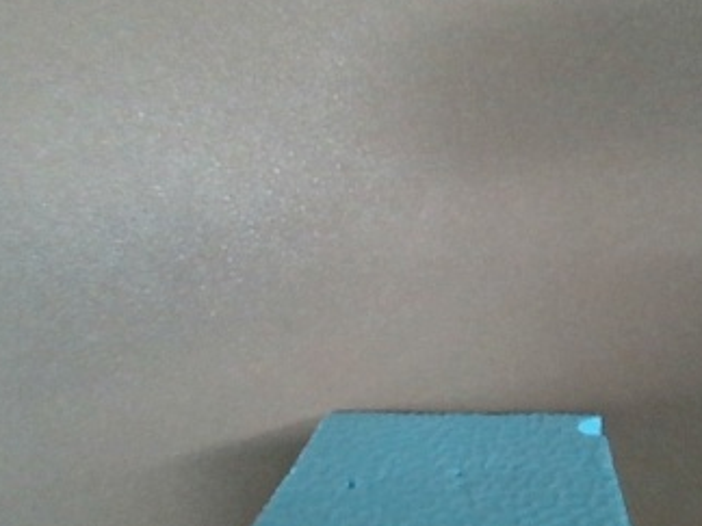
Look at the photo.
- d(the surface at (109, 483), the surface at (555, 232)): 0.12 meters
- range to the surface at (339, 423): 0.18 meters
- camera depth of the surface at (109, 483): 0.20 meters
